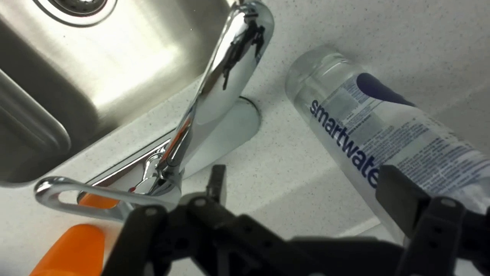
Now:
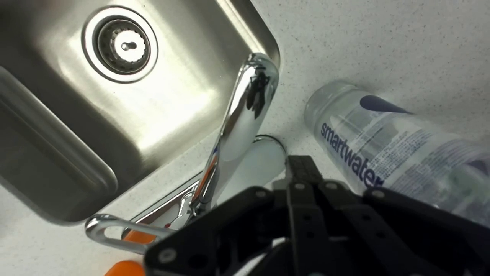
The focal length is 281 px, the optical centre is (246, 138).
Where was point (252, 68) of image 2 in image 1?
[242, 15]
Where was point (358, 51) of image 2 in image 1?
[343, 12]
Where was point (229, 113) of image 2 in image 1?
[210, 69]
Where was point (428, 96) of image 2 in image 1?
[403, 66]
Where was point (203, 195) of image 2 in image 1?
[172, 158]
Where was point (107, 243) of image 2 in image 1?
[61, 209]
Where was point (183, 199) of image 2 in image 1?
[149, 161]
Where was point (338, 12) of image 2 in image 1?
out of view
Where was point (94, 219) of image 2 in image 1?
[45, 182]
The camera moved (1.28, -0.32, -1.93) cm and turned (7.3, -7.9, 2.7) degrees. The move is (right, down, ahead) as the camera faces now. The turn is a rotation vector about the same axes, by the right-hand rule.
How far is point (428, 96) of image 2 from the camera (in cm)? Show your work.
In image 1: (403, 66)
Lens distortion: small
Corrected for the turn = (403, 66) rotated by (-7.3, 7.9, -2.7) degrees = (450, 90)
Shift in x = 450 - 428 = 22 px
Pixels from centre = 450 - 246 = 204 px
Depth = (focal length × move right - pixels from centre × move ahead) / shift = (281 × 1.28 - 204 × (-1.93)) / 22 = (359.68 - (-393.72)) / 22 = 753.4 / 22 = 34.2 cm
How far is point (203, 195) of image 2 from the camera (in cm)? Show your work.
In image 1: (172, 158)
Lens distortion: small
Corrected for the turn = (172, 158) rotated by (-7.3, 7.9, -2.7) degrees = (213, 196)
Shift in x = 213 - 203 = 10 px
Pixels from centre = 213 - 246 = -33 px
Depth = (focal length × move right - pixels from centre × move ahead) / shift = (281 × 1.28 - (-33) × (-1.93)) / 10 = (359.68 - 63.69) / 10 = 295.99 / 10 = 29.6 cm
